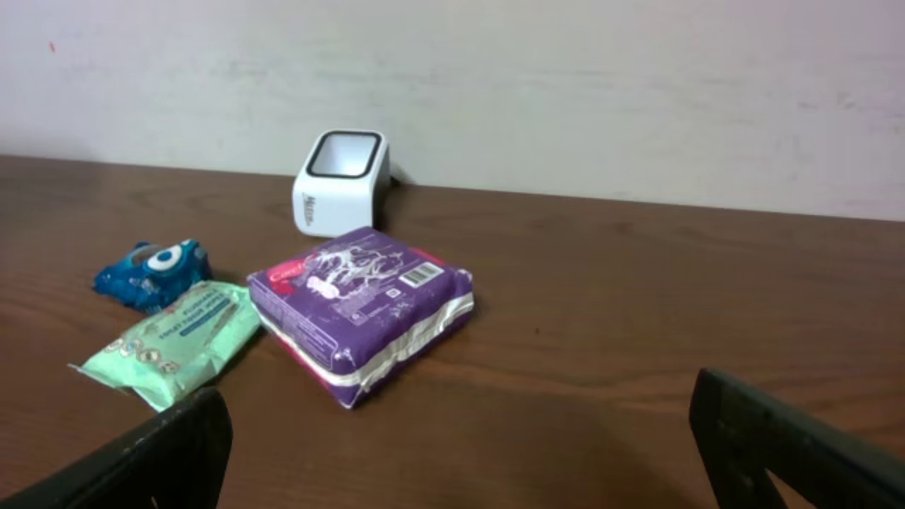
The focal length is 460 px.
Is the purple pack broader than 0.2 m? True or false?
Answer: false
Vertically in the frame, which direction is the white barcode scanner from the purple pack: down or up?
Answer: up
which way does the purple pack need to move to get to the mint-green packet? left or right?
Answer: left
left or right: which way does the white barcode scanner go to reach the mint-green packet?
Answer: left
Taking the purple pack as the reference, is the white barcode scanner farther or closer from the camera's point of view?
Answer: farther
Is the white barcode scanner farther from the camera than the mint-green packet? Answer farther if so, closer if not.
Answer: farther
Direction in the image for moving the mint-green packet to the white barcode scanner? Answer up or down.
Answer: up
